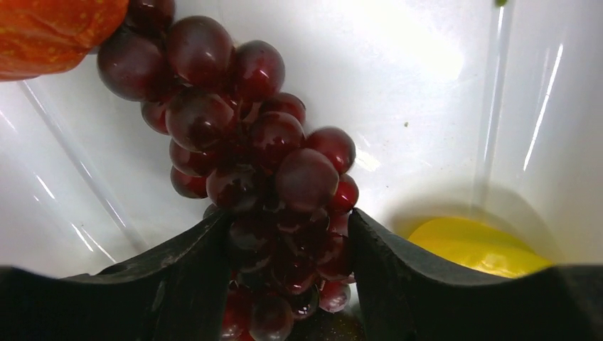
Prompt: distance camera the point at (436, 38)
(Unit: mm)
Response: About 123 mm.

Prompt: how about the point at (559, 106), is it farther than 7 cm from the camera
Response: Yes.

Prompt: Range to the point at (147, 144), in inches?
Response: About 5.7 in.

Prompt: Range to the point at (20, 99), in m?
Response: About 0.129 m.

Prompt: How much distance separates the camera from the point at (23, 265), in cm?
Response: About 18.1 cm.

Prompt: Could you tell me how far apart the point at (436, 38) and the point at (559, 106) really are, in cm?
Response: About 6.6 cm.

